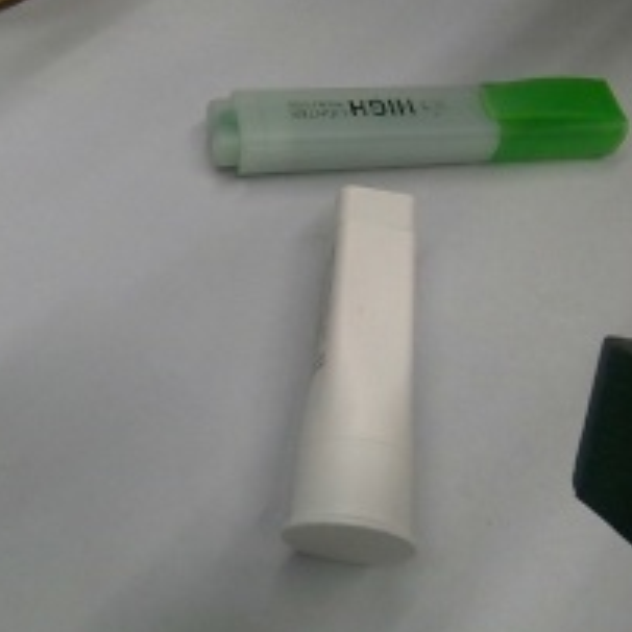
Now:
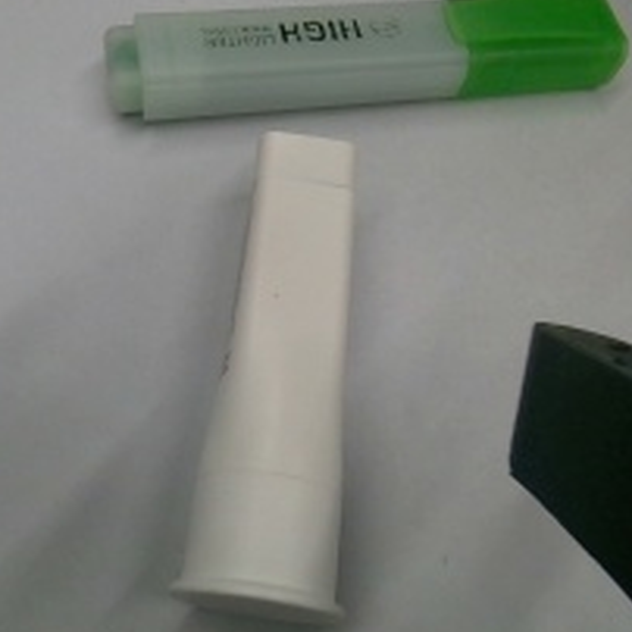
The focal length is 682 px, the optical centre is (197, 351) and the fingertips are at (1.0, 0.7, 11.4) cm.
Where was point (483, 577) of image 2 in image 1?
[522, 537]
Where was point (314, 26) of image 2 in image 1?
[377, 104]
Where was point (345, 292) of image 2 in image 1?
[412, 309]
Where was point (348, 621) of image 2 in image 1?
[415, 563]
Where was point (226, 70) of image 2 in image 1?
[308, 136]
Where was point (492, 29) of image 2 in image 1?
[518, 109]
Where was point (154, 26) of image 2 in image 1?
[249, 100]
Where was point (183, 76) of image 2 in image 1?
[273, 140]
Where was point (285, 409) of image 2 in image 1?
[370, 393]
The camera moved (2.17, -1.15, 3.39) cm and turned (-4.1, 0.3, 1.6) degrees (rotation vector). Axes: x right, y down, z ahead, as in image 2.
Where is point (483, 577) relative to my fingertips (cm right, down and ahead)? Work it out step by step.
Same point in image 1: (522, 537)
Lens distortion: small
With the camera's turn undone = (522, 537) rotated by (4.1, -0.3, -1.6) degrees = (517, 476)
Disparity in y = 476 − 577 = -101 px
Pixels from centre = 476 − 351 = 125 px
Depth = (focal length × move down − pixels from centre × move ahead) / disparity = (682 × (-1.15) − 125 × 3.39) / (-101) = (-784.3 − 423.75) / (-101) = -1208.05 / (-101) = 12.0 cm
Right of the camera = (x − centre x) × depth / focal length = (483 − 197) × 12.0 / 682 = 5.0 cm
Down from the camera = (y − centre y) × depth / focal length = (577 − 351) × 12.0 / 682 = 4.0 cm
Offset = (right, down, depth) − fingertips = (5.0, 4.0, 12.0) − (1.0, 0.7, 11.4) = (4.0, 3.3, 0.6) cm
Would closing now pinch that exact spot? no
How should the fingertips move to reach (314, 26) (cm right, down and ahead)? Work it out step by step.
Same point in image 1: (377, 104)
Lens distortion: small
With the camera's turn undone = (377, 104) rotated by (4.1, -0.3, -1.6) degrees = (371, 43)
Disparity in x = 371 − 314 = 57 px
Pixels from centre = 371 − 197 = 174 px
Depth = (focal length × move right − pixels from centre × move ahead) / disparity = (682 × 2.17 − 174 × 3.39) / 57 = (1479.94 − 589.86) / 57 = 890.08 / 57 = 15.6 cm
Right of the camera = (x − centre x) × depth / focal length = (314 − 197) × 15.6 / 682 = 2.7 cm
Down from the camera = (y − centre y) × depth / focal length = (26 − 351) × 15.6 / 682 = -7.4 cm
Offset = (right, down, depth) − fingertips = (2.7, -7.4, 15.6) − (1.0, 0.7, 11.4) = (1.7, -8.1, 4.2) cm
Would closing now pinch that exact spot? no
